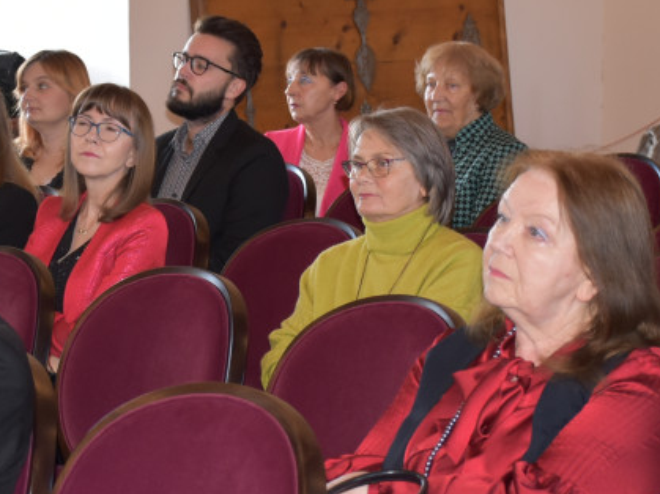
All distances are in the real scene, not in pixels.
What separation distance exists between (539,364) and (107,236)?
6.13 feet

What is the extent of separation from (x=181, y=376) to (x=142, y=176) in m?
1.16

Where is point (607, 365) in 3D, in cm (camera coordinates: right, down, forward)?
(37, 16, 208)

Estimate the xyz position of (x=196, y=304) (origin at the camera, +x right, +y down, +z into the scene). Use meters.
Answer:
(-0.25, 0.11, 2.89)

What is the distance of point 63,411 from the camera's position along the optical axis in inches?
117

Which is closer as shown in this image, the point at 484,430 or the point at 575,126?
the point at 484,430

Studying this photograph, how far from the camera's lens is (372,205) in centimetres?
325

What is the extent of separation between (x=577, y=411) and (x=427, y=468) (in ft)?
0.75

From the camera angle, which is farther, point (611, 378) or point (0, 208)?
point (0, 208)

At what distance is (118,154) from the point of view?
3.93m

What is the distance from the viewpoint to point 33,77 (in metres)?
5.10

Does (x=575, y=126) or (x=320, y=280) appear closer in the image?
(x=320, y=280)

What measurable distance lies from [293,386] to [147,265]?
120cm

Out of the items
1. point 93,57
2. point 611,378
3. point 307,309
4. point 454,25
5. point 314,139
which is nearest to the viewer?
point 611,378

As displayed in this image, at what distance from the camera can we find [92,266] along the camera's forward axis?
12.4 ft

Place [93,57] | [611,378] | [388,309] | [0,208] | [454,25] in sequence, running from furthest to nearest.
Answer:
1. [454,25]
2. [93,57]
3. [0,208]
4. [388,309]
5. [611,378]

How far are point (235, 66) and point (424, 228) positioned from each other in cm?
193

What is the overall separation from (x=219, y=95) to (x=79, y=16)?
2.79 metres

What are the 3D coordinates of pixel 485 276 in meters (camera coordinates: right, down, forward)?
(0.22, 0.04, 2.18)

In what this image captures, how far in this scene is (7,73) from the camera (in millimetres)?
7129

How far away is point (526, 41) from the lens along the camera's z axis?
926 centimetres

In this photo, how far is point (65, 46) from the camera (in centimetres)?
754

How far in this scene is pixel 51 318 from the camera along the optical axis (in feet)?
10.9
